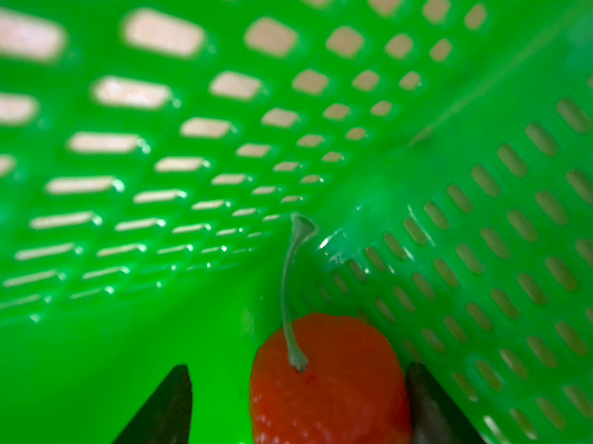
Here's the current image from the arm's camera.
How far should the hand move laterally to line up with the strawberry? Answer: 0.9 centimetres right
